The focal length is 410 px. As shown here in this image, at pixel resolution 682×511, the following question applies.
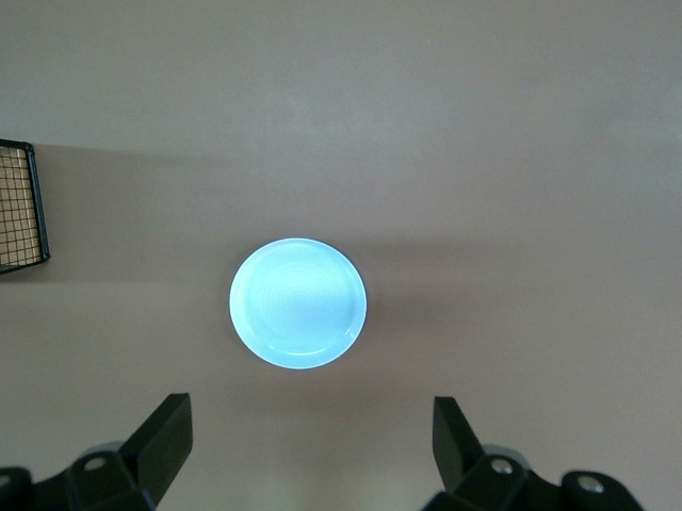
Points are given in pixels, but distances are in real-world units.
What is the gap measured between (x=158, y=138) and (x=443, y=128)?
1.236 ft

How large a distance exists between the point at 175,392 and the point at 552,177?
0.62 m

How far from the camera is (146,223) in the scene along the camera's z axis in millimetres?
562

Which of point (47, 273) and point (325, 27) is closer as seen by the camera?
point (325, 27)

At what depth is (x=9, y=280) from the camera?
57.4cm

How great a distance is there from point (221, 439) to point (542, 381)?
49.2 cm

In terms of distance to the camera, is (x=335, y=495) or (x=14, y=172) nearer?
(x=14, y=172)

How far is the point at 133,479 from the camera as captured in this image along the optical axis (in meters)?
0.11

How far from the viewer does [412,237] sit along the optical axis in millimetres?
569

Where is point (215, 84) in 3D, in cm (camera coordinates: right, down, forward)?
(-16.5, -22.3, 52.9)

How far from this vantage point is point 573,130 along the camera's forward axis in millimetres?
543

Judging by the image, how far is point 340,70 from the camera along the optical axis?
0.53 m

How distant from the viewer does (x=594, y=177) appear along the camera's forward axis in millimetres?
555

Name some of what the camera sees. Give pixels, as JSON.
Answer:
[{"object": "wooden-topped wire rack", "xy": [21, 209]}]

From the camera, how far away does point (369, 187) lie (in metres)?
0.56

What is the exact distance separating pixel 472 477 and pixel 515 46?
564mm

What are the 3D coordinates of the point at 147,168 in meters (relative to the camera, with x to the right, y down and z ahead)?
(-0.262, -0.118, 0.548)

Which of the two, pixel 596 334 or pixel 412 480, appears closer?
pixel 596 334
